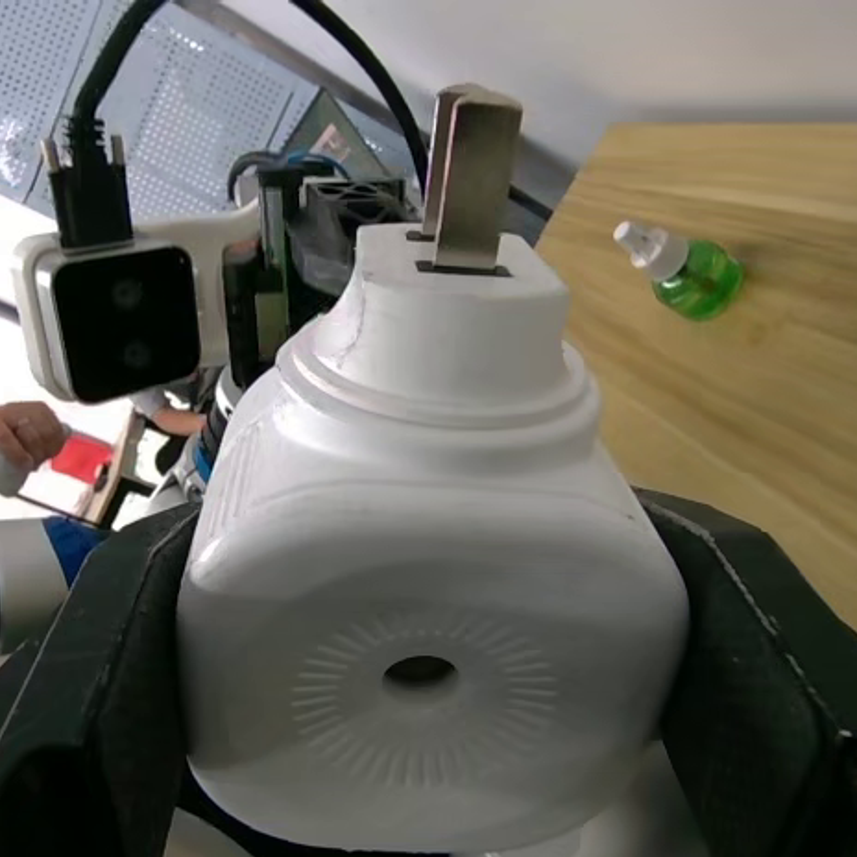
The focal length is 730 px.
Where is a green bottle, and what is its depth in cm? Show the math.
Position in the image: (699, 276)
Endpoints: (656, 295), (688, 241)
Apparent size = sqrt((688 - 656)**2 + (295 - 241)**2) = 63 px
Real size ~ 3.6 cm
Distance = focal length * real size / apparent size = 730 * 3.6 / 63 = 41.7 cm
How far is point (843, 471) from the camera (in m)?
0.335
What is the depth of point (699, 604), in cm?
7.7
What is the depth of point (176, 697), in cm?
7.8
